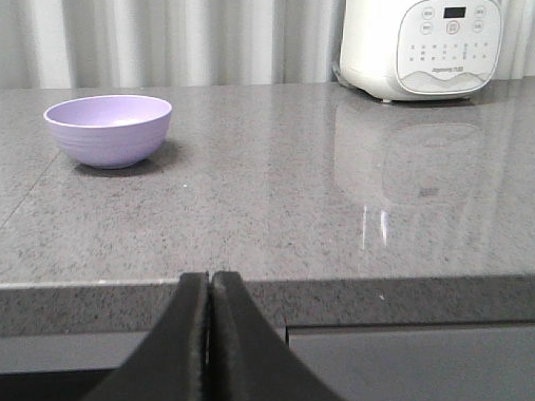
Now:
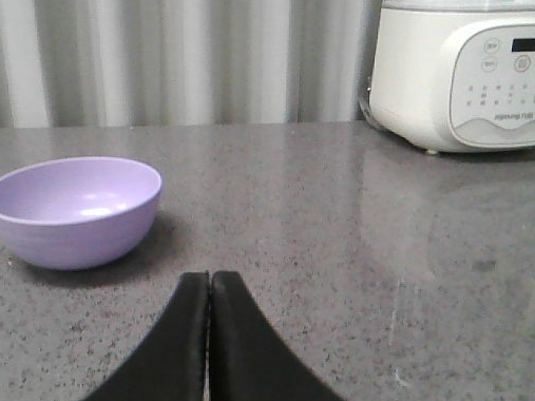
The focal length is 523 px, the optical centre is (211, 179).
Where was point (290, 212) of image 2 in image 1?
[268, 138]
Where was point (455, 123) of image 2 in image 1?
[401, 75]
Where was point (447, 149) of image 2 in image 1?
[397, 97]
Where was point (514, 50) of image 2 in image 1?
[445, 16]
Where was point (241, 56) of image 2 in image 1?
[233, 29]
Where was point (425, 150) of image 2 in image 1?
[381, 99]
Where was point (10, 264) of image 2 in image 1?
[62, 166]
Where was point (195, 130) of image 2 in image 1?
[196, 89]
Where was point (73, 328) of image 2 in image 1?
[114, 195]
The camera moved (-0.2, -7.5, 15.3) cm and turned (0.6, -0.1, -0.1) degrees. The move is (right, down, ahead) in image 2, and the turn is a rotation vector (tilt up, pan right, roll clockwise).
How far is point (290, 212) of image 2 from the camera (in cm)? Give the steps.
In image 1: (268, 138)
Lens distortion: small
With the camera's turn undone = (268, 138) rotated by (-0.6, 0.1, 0.1) degrees = (269, 144)
Disparity in y = 144 − 212 = -68 px
Pixels from centre = 144 − 179 = -35 px
Depth = (focal length × move down − pixels from centre × move ahead) ÷ disparity = (523 × (-7.5) − (-35) × 15.3) ÷ (-68) = (-3922.5 − (-535.5)) ÷ (-68) = -3387 ÷ (-68) = 49.8 cm
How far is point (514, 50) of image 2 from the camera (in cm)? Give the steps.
In image 1: (445, 16)
Lens distortion: small
With the camera's turn undone = (445, 16) rotated by (-0.6, 0.1, 0.1) degrees = (446, 22)
Disparity in x = 446 − 514 = -68 px
Pixels from centre = 446 − 211 = 235 px
Depth = (focal length × move right − pixels from centre × move ahead) ÷ disparity = (523 × (-0.2) − 235 × 15.3) ÷ (-68) = (-104.6 − 3595.5) ÷ (-68) = -3700.1 ÷ (-68) = 54.4 cm
